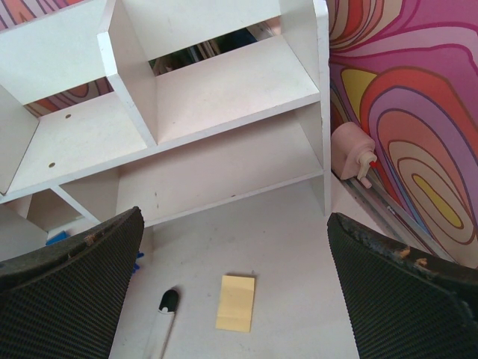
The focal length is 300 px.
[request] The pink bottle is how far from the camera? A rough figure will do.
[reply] 486 mm
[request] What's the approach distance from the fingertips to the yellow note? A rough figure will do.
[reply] 51 mm
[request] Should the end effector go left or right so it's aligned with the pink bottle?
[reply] Right
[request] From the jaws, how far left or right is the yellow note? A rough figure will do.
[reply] 4 mm left
